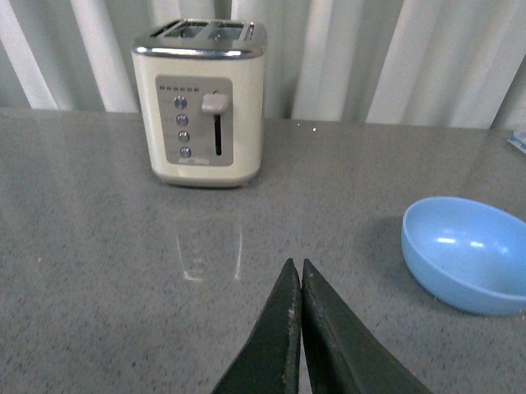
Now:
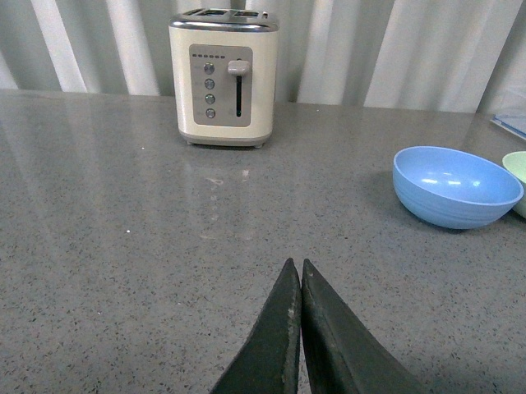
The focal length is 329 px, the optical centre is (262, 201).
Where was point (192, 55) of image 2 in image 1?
[160, 88]
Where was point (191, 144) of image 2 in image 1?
[167, 184]
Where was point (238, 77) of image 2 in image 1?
[215, 114]
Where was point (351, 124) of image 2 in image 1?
[351, 147]
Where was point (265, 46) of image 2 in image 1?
[247, 75]
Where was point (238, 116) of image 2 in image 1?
[218, 154]
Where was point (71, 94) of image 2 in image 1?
[39, 113]
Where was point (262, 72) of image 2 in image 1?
[245, 106]
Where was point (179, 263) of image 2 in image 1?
[133, 377]
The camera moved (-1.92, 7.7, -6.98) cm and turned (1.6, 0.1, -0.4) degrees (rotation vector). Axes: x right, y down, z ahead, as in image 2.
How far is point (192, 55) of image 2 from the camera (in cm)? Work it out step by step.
In image 1: (160, 88)
Lens distortion: small
Without the rotation = (160, 88) rotated by (-1.6, -0.1, 0.4) degrees = (161, 97)
Parallax in y = 97 - 55 = 42 px
Pixels from centre = 97 - 201 = -104 px
Depth = (focal length * move down - pixels from centre * move ahead) / parallax = (329 * 7.7 - (-104) * (-6.98)) / 42 = (2533.3 - 725.92) / 42 = 1807.38 / 42 = 43.0 cm
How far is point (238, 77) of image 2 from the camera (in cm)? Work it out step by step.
In image 1: (215, 114)
Lens distortion: small
Without the rotation = (215, 114) rotated by (-1.6, -0.1, 0.4) degrees = (215, 123)
Parallax in y = 123 - 77 = 46 px
Pixels from centre = 123 - 201 = -78 px
Depth = (focal length * move down - pixels from centre * move ahead) / parallax = (329 * 7.7 - (-78) * (-6.98)) / 46 = (2533.3 - 544.44) / 46 = 1988.86 / 46 = 43.2 cm
